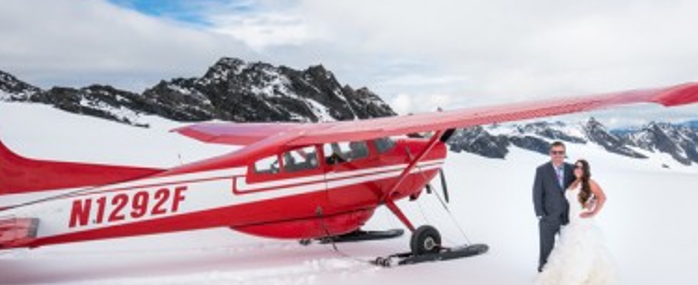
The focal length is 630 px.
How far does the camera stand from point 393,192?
861 cm

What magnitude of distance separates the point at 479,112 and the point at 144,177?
12.6 ft

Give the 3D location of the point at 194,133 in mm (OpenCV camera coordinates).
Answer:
(-2949, -176, 12616)

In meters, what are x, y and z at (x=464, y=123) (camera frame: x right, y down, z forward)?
(1.32, -0.21, 7.07)

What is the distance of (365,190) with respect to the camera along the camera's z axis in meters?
8.44

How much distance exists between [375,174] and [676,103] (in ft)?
13.8

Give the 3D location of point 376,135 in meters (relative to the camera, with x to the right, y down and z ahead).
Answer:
(0.34, -0.09, 7.45)

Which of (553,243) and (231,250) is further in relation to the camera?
(231,250)

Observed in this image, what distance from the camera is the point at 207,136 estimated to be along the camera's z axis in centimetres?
1212

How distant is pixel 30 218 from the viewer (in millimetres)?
6682

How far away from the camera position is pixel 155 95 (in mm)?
56254

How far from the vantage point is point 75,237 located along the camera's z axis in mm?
6822

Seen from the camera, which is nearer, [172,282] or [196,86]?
[172,282]

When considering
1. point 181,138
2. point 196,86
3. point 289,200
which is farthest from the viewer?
point 196,86

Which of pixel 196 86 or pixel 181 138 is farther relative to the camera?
pixel 196 86

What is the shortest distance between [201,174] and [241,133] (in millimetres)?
4513

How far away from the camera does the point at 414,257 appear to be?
754 cm

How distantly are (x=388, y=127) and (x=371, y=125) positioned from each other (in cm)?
49

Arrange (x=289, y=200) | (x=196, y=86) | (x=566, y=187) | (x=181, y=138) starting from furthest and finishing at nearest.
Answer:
(x=196, y=86) → (x=181, y=138) → (x=289, y=200) → (x=566, y=187)

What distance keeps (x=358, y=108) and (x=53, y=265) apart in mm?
62644

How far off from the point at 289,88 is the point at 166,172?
6397 cm

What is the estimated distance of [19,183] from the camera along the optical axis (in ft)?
23.2

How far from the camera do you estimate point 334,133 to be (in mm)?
7900
